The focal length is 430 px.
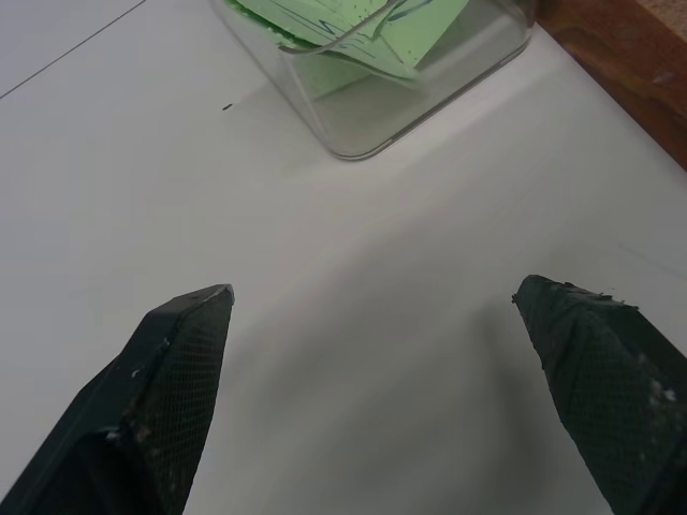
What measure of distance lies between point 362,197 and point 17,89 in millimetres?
213

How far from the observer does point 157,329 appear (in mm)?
70

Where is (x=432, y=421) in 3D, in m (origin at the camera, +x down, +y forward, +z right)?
(0.046, 0.121, 0.026)

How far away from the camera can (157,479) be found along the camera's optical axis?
61 mm

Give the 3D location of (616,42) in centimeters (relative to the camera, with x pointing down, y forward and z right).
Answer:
(-7.7, 14.6, 9.6)

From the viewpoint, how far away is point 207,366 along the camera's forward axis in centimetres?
8.4

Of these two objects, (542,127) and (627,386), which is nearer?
(627,386)

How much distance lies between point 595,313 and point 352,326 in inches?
3.02

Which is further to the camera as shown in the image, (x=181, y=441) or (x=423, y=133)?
(x=423, y=133)

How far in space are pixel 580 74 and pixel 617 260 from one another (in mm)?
75

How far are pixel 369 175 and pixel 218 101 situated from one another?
8.0cm

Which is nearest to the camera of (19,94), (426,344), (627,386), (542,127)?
(627,386)

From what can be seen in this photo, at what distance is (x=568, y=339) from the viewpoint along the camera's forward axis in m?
0.081

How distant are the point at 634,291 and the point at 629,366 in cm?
7.5

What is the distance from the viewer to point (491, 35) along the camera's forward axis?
16.8 centimetres

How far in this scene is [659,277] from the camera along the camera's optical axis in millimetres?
126

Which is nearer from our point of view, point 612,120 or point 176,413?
point 176,413

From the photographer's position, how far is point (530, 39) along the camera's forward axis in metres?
0.169

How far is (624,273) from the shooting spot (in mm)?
128

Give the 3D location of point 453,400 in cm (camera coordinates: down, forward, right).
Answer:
(4.1, 12.2, 3.2)

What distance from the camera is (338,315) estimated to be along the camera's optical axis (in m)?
0.139

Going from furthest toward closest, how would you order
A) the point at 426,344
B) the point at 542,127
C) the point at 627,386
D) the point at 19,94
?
the point at 19,94 → the point at 542,127 → the point at 426,344 → the point at 627,386

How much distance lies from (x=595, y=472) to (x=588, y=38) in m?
0.153
